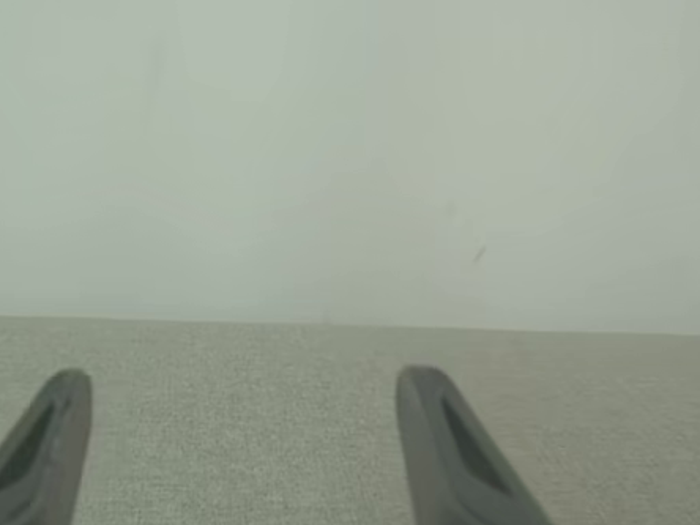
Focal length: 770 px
Between the point at x=163, y=156 and the point at x=128, y=394, the nearer to the camera turns out to be the point at x=128, y=394.
Weighing the point at x=65, y=62 against the point at x=601, y=48 for camera distance, the nearer is the point at x=65, y=62.
Going straight from the point at x=281, y=212 to the point at x=601, y=48 covers eleven inches.
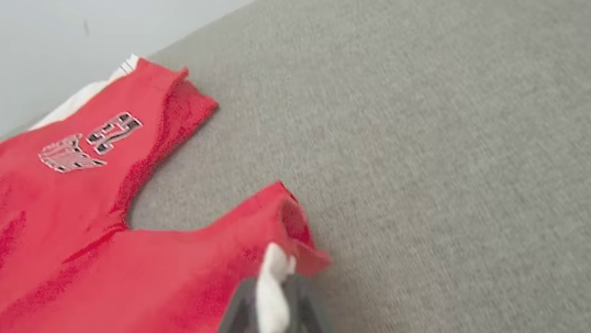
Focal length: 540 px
Between the point at x=129, y=243 and the point at x=424, y=219, the nearer to the camera turns out to be the point at x=424, y=219.
Weighing the point at x=171, y=251 against the point at x=296, y=8 for camera distance, the nearer is the point at x=171, y=251.
Going straight from the point at x=483, y=232 to the point at x=296, y=8 covers ten inches.
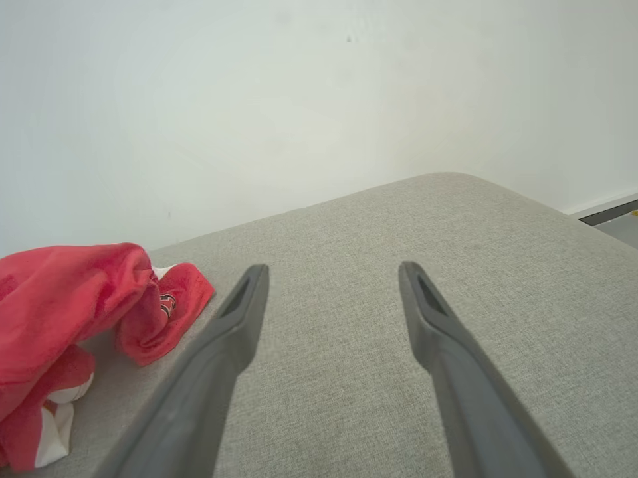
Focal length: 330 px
Between the point at x=201, y=146 and the point at x=492, y=211, the nearer to the camera turns out to be the point at x=492, y=211.
Weighing the point at x=496, y=282 against the point at x=597, y=104 for camera distance, the nearer is the point at x=496, y=282.
Going straight from the point at x=32, y=211 to the point at x=614, y=170 covers forty-eight inches.
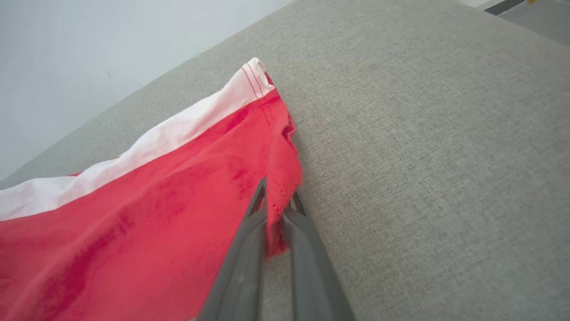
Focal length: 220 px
Between the point at x=272, y=30 and the point at x=377, y=147, the nearer to the camera turns out to be the point at x=377, y=147.
Going straight from the point at x=513, y=63 to the point at x=272, y=30 covers ten inches.
